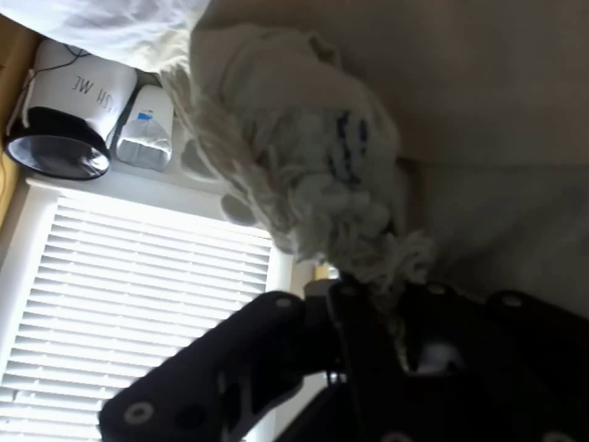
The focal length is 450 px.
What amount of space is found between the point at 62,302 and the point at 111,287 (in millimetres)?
189

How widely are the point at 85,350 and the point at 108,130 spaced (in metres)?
0.895

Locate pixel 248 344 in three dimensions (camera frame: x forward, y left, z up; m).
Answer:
(0.102, 0.010, -0.028)

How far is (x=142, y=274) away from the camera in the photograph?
1918mm

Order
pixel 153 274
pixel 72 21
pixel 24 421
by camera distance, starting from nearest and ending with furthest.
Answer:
1. pixel 72 21
2. pixel 24 421
3. pixel 153 274

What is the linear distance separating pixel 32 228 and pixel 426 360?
201.7 centimetres

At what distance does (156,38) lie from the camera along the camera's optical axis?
67.9 cm

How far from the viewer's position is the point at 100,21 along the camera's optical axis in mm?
651

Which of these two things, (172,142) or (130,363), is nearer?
(130,363)

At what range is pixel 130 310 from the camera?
185.2 centimetres

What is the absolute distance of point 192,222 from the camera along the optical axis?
2100mm

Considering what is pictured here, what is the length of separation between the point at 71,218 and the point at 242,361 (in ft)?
6.702

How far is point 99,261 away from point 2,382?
1.820ft

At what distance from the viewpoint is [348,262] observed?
0.433 ft

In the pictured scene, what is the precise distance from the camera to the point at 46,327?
67.90 inches

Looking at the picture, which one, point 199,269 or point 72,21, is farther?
point 199,269

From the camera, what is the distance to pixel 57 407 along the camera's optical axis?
5.417 ft

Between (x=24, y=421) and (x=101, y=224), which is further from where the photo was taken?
(x=101, y=224)

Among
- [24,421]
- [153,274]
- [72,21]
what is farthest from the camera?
[153,274]

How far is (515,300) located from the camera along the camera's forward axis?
12.1cm

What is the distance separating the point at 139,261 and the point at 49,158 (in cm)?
55.6

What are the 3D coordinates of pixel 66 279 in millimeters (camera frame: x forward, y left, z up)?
(1814, 934, -238)

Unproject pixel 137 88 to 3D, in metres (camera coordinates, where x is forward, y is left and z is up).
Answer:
(2.052, 0.724, 0.612)
